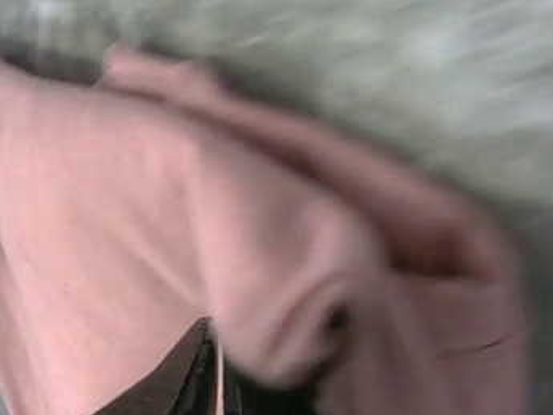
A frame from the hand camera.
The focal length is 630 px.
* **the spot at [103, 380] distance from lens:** 198 mm.
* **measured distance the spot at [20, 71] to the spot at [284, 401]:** 155 mm.
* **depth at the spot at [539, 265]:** 94 mm.
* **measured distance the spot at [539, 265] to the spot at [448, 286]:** 15 mm.
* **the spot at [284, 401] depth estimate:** 92 mm.
